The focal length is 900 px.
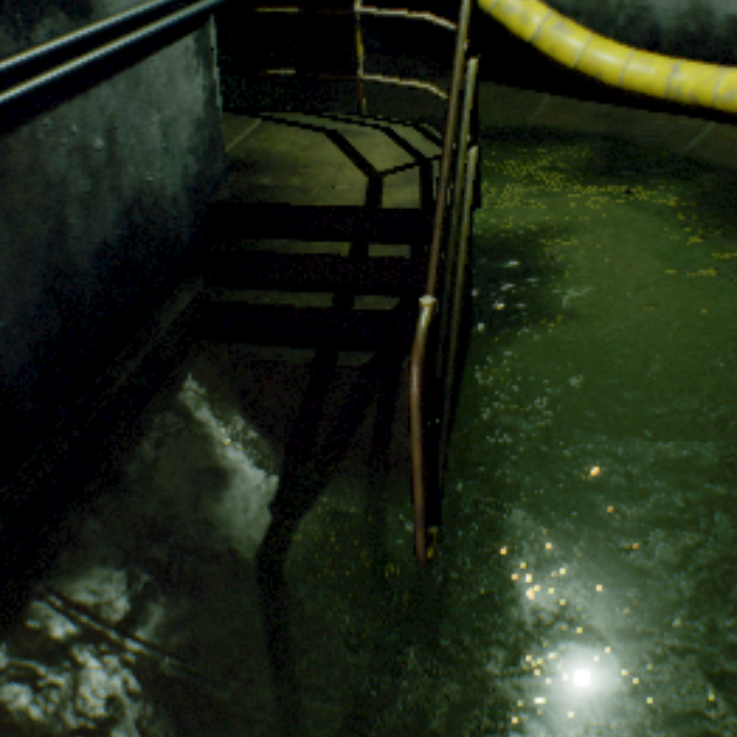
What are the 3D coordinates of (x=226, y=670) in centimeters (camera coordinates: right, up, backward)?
(-48, -97, -326)

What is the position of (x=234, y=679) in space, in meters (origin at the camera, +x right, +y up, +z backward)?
(-0.45, -0.99, -3.24)

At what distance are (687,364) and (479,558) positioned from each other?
191 centimetres

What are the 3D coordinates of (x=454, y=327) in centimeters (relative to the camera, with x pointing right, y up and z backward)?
(38, 21, -408)

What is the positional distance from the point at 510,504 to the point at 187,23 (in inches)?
109

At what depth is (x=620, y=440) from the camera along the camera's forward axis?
4524 mm

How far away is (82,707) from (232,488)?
109cm

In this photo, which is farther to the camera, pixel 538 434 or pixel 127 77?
pixel 538 434

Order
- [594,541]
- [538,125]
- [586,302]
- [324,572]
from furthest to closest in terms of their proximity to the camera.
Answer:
[538,125] > [586,302] > [594,541] > [324,572]

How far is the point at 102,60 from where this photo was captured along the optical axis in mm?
3294

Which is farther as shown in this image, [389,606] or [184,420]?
[184,420]

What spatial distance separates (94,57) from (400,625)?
7.77 ft

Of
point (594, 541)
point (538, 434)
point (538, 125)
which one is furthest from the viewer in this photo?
point (538, 125)

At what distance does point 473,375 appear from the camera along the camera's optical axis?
190 inches

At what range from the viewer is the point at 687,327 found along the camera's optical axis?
5.39m

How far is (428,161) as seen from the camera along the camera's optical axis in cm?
519

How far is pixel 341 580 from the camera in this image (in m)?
3.64

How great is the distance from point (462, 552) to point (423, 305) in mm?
1233

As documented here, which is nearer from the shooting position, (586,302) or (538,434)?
(538,434)

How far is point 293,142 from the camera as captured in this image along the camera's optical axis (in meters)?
5.66

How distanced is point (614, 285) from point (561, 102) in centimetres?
318

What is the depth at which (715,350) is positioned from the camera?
5165 millimetres

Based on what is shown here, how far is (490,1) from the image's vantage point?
775cm
